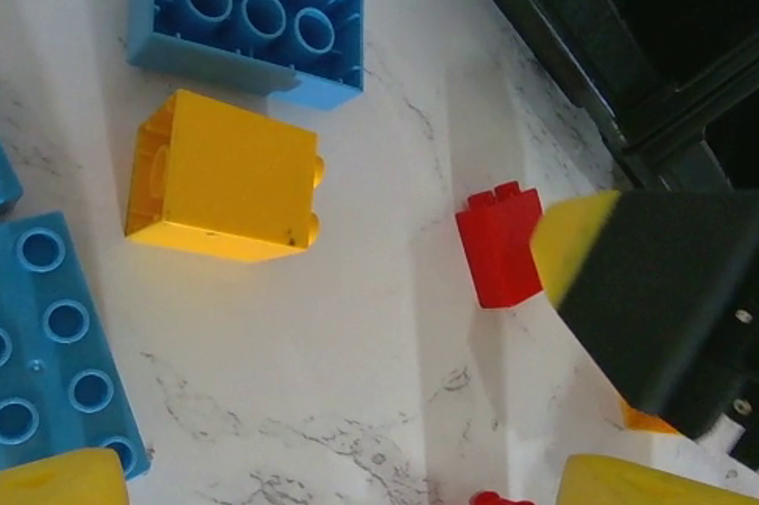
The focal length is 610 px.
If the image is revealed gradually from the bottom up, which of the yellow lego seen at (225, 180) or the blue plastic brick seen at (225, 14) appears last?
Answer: The blue plastic brick.
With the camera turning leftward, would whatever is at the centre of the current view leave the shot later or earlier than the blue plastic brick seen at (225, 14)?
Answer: Earlier.
